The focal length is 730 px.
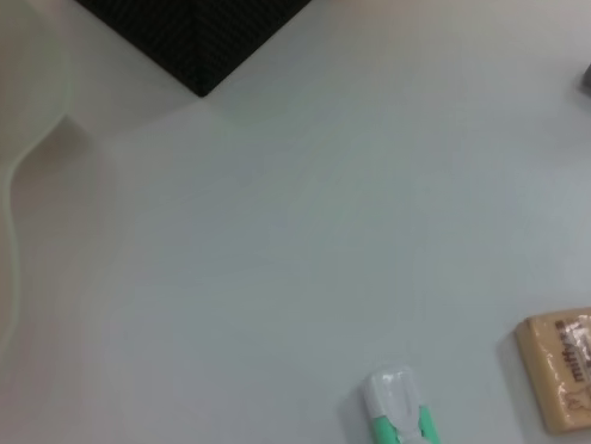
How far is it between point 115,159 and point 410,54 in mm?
110

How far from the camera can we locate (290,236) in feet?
0.745

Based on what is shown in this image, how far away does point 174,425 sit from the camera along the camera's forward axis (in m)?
0.200

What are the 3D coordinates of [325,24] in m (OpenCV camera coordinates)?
(0.011, -0.072, 0.265)

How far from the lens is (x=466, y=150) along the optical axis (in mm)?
245

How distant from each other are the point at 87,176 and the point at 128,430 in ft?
0.268

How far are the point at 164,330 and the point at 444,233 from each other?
3.63 inches

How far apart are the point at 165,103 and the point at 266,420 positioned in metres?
0.111

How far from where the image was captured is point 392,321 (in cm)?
21.8

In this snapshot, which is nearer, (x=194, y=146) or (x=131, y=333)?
(x=131, y=333)

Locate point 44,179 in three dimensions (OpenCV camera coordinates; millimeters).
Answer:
(-79, -13, 230)

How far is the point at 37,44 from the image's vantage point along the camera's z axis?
197 mm

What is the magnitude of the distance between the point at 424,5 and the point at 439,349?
5.14 inches

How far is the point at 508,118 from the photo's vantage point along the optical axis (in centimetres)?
25.2

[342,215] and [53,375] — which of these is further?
[342,215]

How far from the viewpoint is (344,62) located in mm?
258

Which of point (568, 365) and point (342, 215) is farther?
point (342, 215)

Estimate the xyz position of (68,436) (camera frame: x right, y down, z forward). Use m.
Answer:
(-0.062, 0.058, 0.197)

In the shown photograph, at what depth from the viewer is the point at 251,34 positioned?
246 mm

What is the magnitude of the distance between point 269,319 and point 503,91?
0.384 ft

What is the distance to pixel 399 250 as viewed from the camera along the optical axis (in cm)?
22.8
